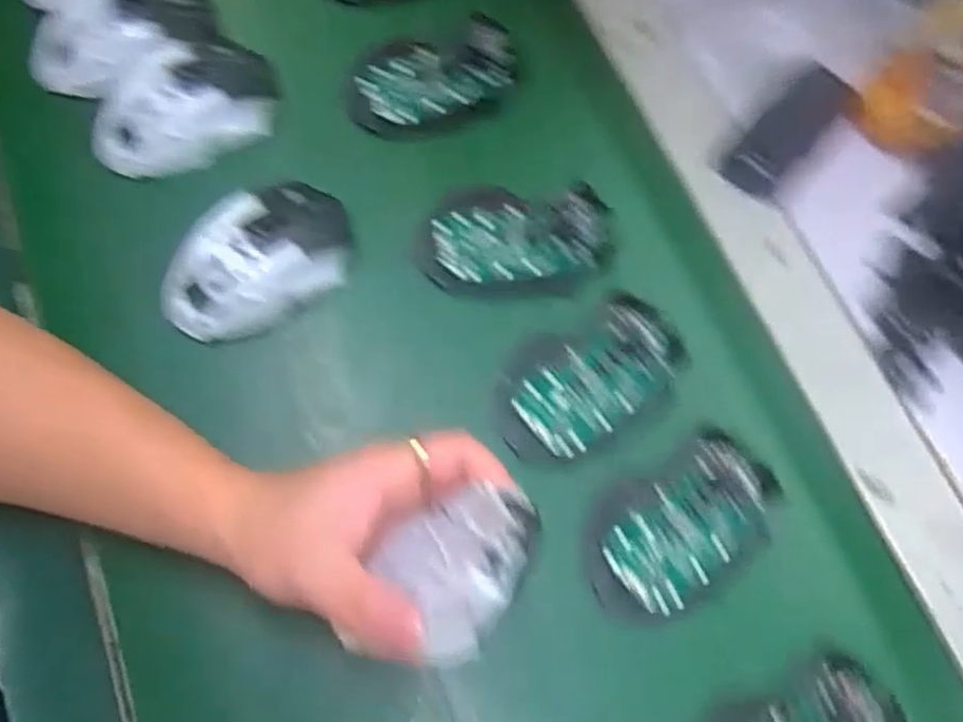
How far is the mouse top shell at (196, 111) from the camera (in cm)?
49.1
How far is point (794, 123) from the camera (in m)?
0.504
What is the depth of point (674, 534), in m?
0.410
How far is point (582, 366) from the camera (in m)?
0.442
